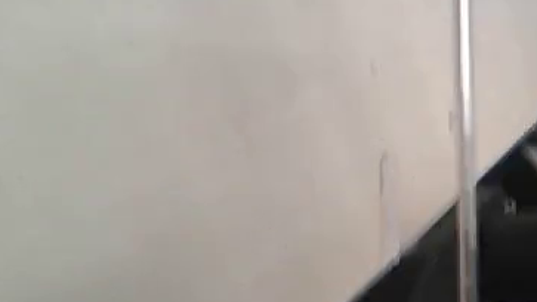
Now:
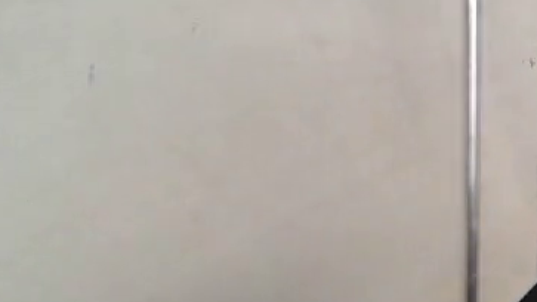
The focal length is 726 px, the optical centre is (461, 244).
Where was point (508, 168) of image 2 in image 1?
[346, 159]
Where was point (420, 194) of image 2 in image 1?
[248, 186]
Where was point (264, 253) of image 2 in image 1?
[59, 251]
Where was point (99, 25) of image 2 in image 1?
out of view
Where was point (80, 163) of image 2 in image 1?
out of view
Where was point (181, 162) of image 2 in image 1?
out of view
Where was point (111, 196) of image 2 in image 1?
out of view
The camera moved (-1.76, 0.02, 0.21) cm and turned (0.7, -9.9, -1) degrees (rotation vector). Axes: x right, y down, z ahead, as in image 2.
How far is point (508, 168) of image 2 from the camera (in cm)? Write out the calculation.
In image 1: (346, 159)
Lens distortion: small
Without the rotation = (346, 159) rotated by (-0.7, 9.9, 1) degrees = (474, 168)
Parallax in x = 474 − 508 = -34 px
Pixels from centre = 474 − 461 = 13 px
Depth = (focal length × move right − pixels from centre × move ahead) / parallax = (726 × (-1.76) − 13 × 0.21) / (-34) = (-1277.76 − 2.73) / (-34) = -1280.49 / (-34) = 37.7 cm
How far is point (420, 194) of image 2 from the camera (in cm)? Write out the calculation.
In image 1: (248, 186)
Lens distortion: small
Without the rotation = (248, 186) rotated by (-0.7, 9.9, 1) degrees = (380, 194)
Parallax in x = 380 − 420 = -40 px
Pixels from centre = 380 − 461 = -81 px
Depth = (focal length × move right − pixels from centre × move ahead) / parallax = (726 × (-1.76) − (-81) × 0.21) / (-40) = (-1277.76 − (-17.01)) / (-40) = -1260.75 / (-40) = 31.5 cm
